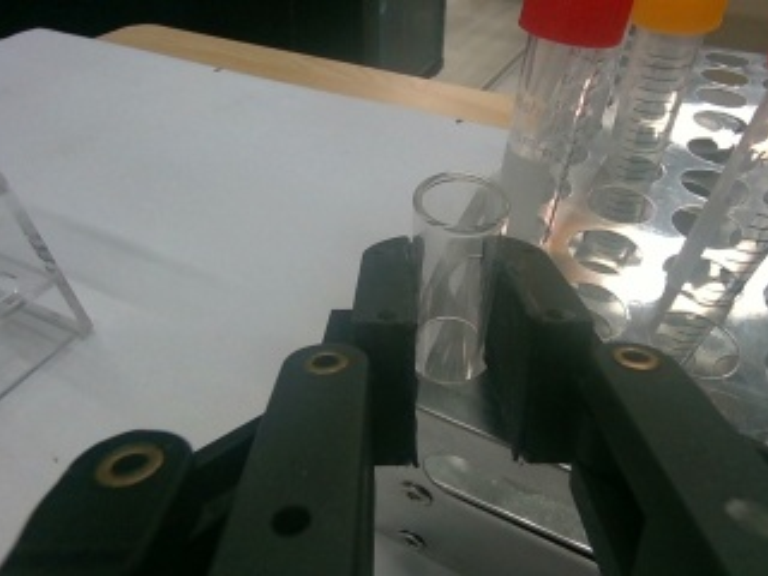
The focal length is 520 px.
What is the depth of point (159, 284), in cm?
22.8
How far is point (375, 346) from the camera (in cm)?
7.6
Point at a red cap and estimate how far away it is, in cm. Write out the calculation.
Position in the image: (601, 27)
Edges: (522, 24), (625, 24)
Size in pixels = 625 - 522 = 103 px
Actual size ≈ 2.0 cm
Depth = focal length × actual size / size in pixels = 520 × 2.0 / 103 = 10.1 cm
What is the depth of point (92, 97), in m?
0.362
